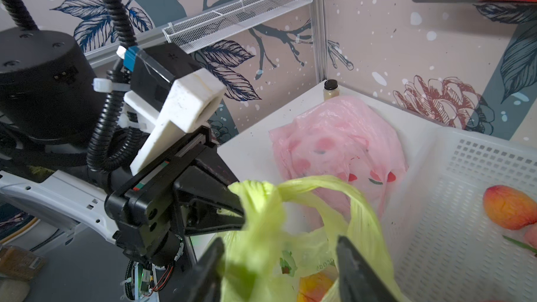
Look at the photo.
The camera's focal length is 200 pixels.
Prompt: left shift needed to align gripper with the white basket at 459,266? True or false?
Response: False.

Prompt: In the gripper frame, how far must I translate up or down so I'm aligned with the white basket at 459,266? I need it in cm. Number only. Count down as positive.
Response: +25.5

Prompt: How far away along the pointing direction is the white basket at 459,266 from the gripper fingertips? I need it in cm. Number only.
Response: 14.8

